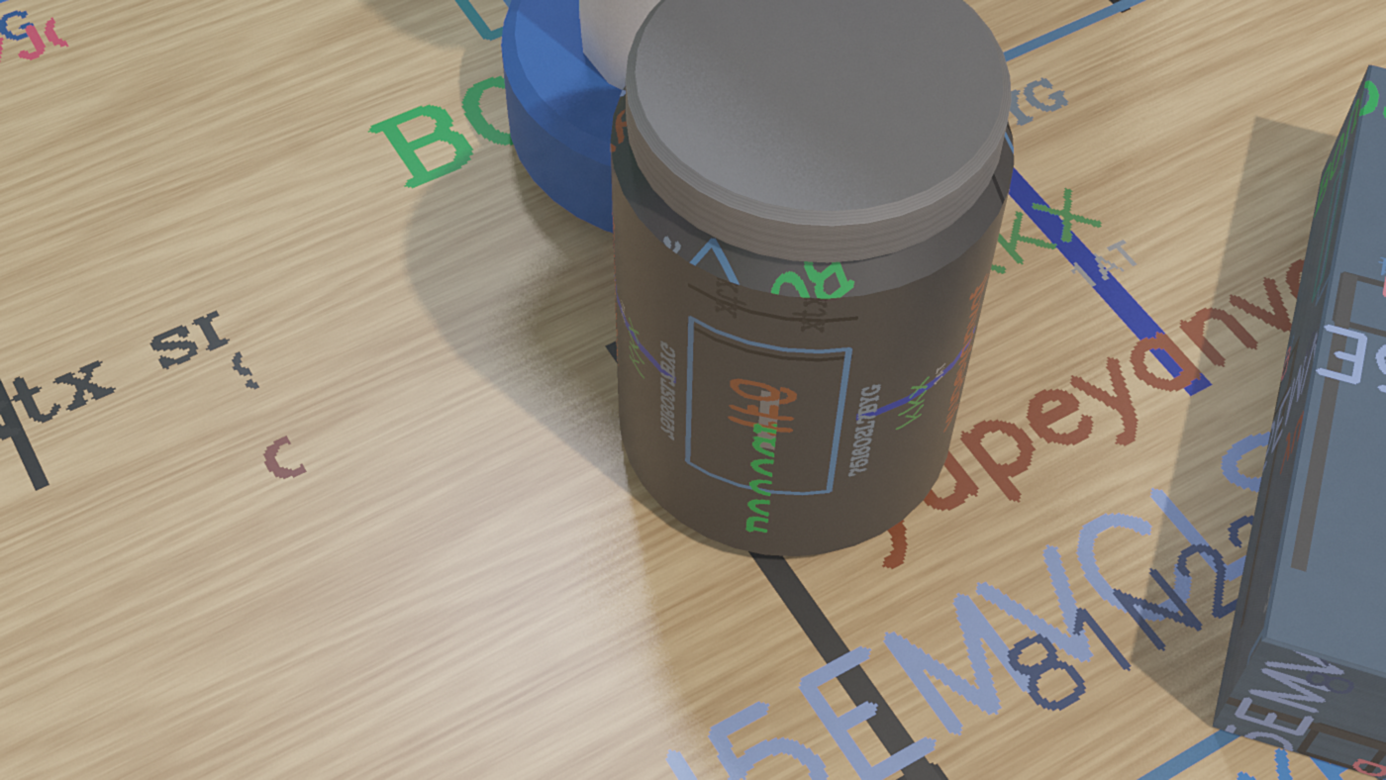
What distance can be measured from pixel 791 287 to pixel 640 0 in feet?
0.430

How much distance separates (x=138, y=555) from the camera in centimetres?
45.3

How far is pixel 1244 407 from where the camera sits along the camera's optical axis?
1.585 feet

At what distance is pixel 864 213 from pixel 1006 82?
0.046 metres

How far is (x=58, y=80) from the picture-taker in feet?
1.783

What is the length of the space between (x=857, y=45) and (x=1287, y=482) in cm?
14.4

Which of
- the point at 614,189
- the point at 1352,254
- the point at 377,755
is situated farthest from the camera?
the point at 1352,254

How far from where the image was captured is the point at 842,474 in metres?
0.421

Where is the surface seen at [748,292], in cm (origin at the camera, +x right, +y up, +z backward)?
(1.1, 1.9, -36.8)

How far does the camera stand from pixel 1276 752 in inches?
16.84

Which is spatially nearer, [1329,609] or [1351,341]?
[1329,609]

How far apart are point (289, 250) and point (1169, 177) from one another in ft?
0.812

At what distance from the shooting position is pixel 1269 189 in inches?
20.73

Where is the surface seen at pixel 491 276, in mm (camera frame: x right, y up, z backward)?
(-55, 31, -504)

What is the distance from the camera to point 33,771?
16.55 inches

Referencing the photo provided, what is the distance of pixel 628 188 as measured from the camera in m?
0.380

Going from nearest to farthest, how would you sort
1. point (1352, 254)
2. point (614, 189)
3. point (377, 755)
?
point (614, 189)
point (377, 755)
point (1352, 254)

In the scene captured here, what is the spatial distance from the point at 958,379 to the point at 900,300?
59 millimetres

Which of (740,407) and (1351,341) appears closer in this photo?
(740,407)

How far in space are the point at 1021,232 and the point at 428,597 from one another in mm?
193

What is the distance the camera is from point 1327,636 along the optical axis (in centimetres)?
39.5

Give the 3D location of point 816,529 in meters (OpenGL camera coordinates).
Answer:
(0.029, -0.033, -0.439)

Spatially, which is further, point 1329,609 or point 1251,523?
point 1251,523
